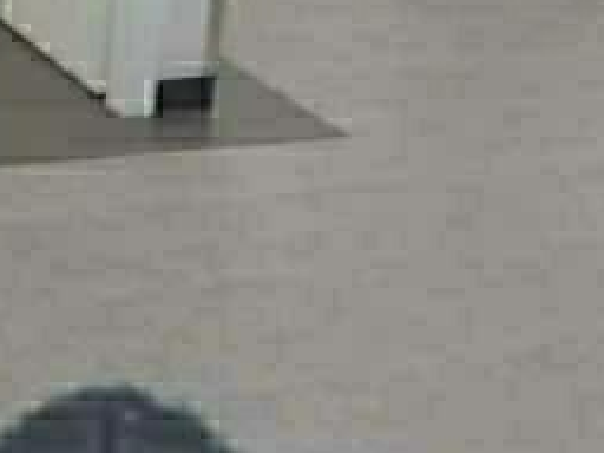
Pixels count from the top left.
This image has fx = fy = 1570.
1. The point at (470, 86) and the point at (322, 208): distance?
A. 2.1 meters
B. 0.6 meters
C. 0.3 meters
D. 1.1 meters
D.
2. What's farther from the viewpoint: the point at (189, 392) or the point at (60, 79)?
A. the point at (189, 392)
B. the point at (60, 79)
B.
3. Find the distance between the point at (114, 336) and the camera.
A. 2.6 meters
B. 4.9 meters
A.
4. Determine the distance from the point at (60, 79) to the point at (496, 145).
A. 1.1 meters
B. 2.0 meters
A.
5. Can you tell if the point at (470, 86) is more than 2 meters away from the camera?
A. No
B. Yes
B.
6. What's the as-the-crow-flies distance from the point at (114, 336) to the point at (57, 385)?
A. 0.1 meters
B. 0.3 meters
B.
7. Which is the closer of the two, the point at (322, 208) or the point at (496, 145)?
A. the point at (322, 208)
B. the point at (496, 145)
A.
